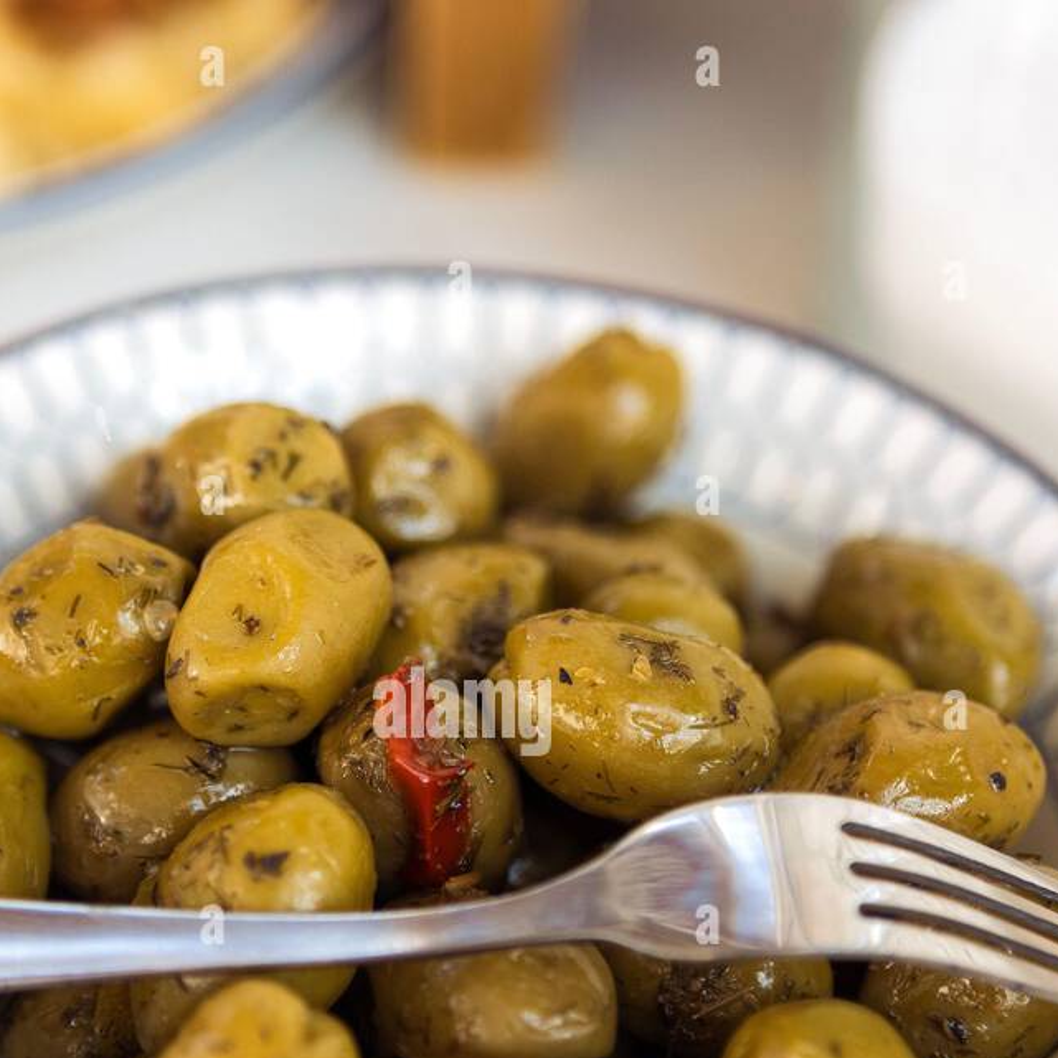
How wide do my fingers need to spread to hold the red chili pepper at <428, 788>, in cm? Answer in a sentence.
In reality, the red chili pepper at <428, 788> is 0.7 centimetres wide.
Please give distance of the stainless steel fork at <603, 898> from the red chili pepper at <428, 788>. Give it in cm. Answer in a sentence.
Taking depth into account, the stainless steel fork at <603, 898> and the red chili pepper at <428, 788> are 2.1 centimetres apart.
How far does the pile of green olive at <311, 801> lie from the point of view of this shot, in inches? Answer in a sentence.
In camera coordinates, the pile of green olive at <311, 801> has a depth of 10.3 inches.
